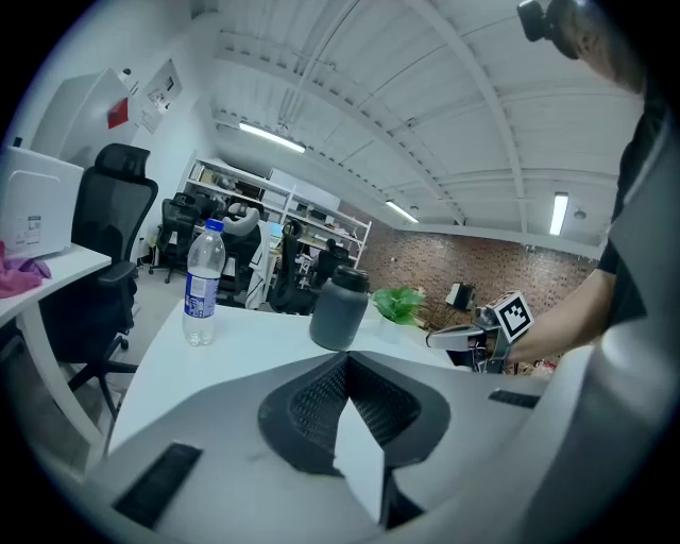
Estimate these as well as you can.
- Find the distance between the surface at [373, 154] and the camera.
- 100.2 inches
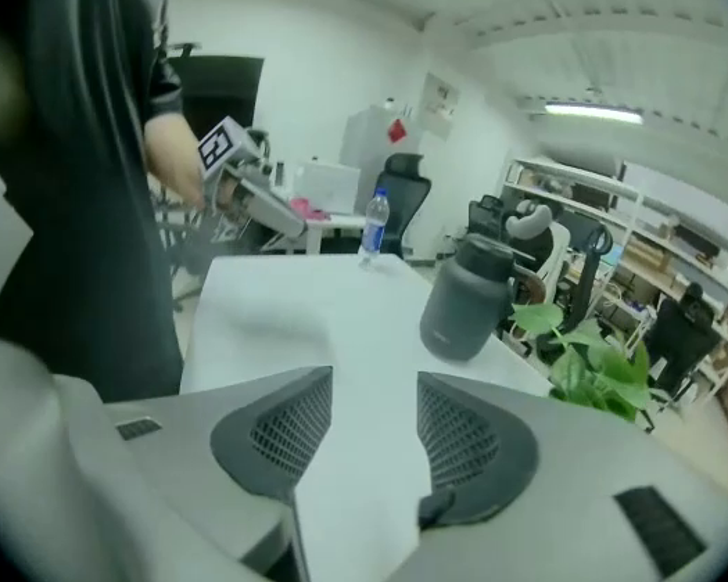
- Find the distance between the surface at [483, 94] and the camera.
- 64.0 inches
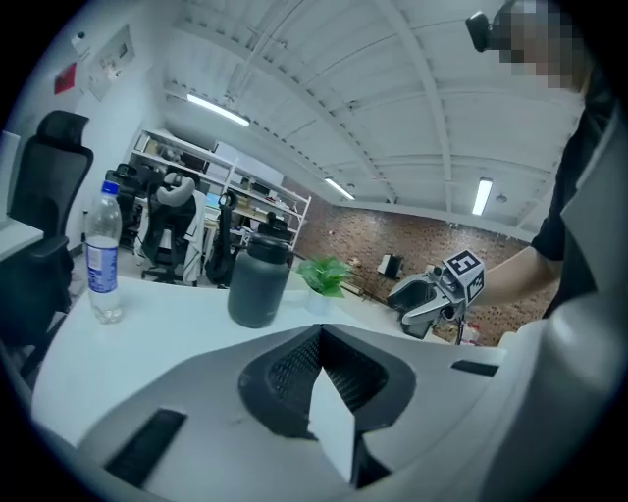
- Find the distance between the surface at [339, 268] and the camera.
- 17.9 inches
